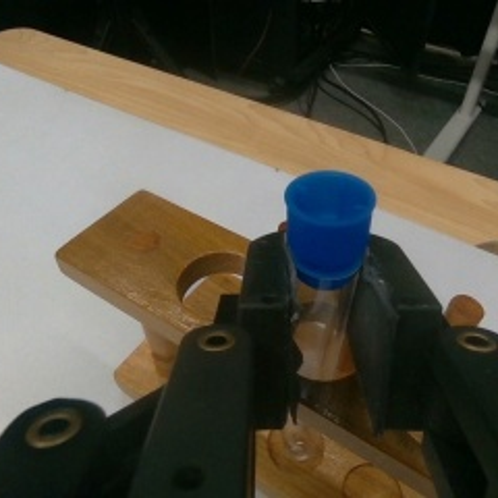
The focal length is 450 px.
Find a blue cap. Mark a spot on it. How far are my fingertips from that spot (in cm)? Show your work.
Where the fingertips would meet: pixel (311, 274), depth ~ 11.2 cm
Blue cap: pixel (328, 196), depth ~ 7.3 cm
Forward = object depth - fingertip depth = 7.3 - 11.2 = -3.9 cm
Right of the fingertips ~ 0.0 cm
Down from the fingertips ~ -1.5 cm
Total distance = sqrt(forward**2 + right**2 + down**2) = sqrt((-3.9)**2 + 0.0**2 + (-1.5)**2) = 4.2 cm
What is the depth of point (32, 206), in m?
0.266
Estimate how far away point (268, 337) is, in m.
0.075
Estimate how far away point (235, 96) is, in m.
0.401
